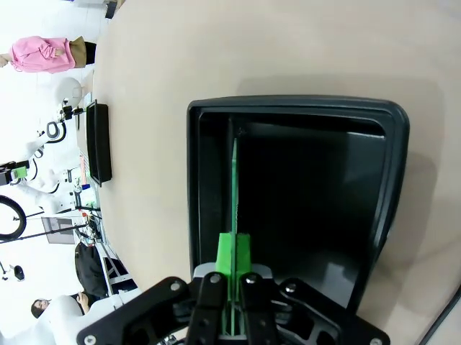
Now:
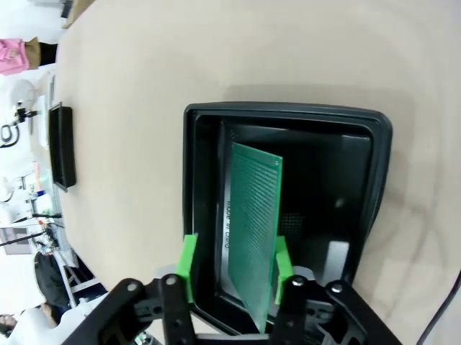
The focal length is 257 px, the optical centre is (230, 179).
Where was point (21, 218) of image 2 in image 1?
[65, 209]
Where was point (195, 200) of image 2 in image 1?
[201, 201]
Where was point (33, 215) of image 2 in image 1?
[76, 207]
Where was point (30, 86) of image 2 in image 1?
[76, 84]
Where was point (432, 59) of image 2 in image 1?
[460, 36]
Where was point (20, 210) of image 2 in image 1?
[64, 202]
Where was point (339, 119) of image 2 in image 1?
[343, 112]
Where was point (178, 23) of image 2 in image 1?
[193, 18]
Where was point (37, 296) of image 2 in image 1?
[75, 285]
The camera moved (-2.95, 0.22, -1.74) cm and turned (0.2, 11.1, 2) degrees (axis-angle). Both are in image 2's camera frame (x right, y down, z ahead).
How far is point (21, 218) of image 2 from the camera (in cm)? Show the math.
Same point in image 1: (65, 209)
Lens distortion: too large to triangulate
Depth ≈ 125.7 cm
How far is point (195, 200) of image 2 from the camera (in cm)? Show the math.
Same point in image 1: (201, 201)
Lens distortion: small
Corrected for the turn = (201, 201) rotated by (-0.2, -11.1, -2) degrees = (150, 205)
Shift in x = 150 − 195 = -45 px
Pixels from centre = 150 − 230 = -80 px
Depth = (focal length × move right − pixels from centre × move ahead) ÷ shift = (257 × (-2.95) − (-80) × (-1.74)) ÷ (-45) = (-758.15 − 139.2) ÷ (-45) = -897.35 ÷ (-45) = 19.9 cm
